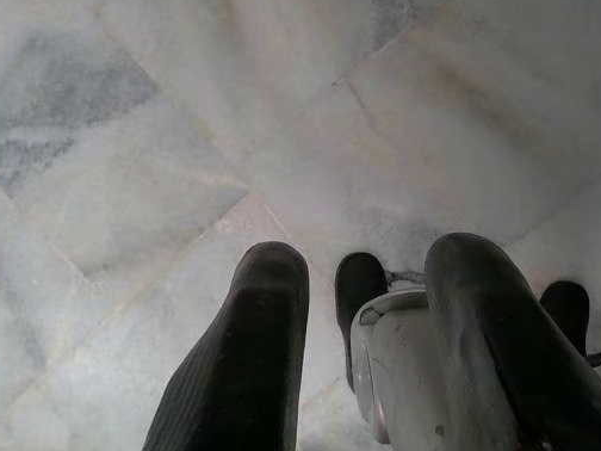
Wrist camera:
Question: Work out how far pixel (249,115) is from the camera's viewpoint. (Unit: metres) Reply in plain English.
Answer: The estimated depth of pixel (249,115) from the camera is 0.641 meters.

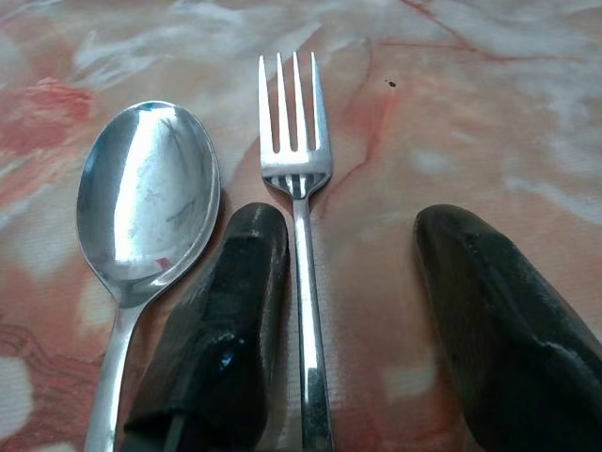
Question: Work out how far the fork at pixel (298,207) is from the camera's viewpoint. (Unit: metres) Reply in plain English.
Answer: The estimated depth of the fork at pixel (298,207) from the camera is 0.113 meters.

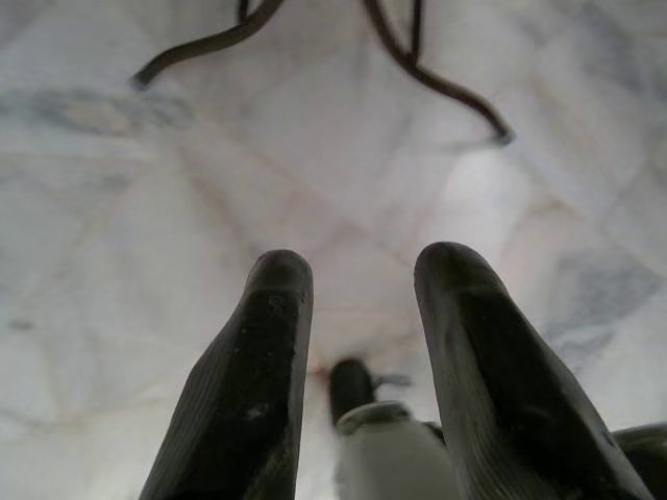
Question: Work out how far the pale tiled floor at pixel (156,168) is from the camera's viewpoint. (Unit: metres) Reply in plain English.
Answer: The estimated depth of the pale tiled floor at pixel (156,168) from the camera is 0.655 meters.

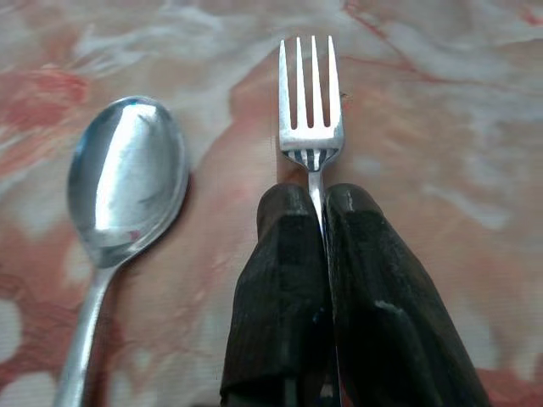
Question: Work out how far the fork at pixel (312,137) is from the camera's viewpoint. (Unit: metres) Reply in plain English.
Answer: The estimated depth of the fork at pixel (312,137) from the camera is 0.132 meters.

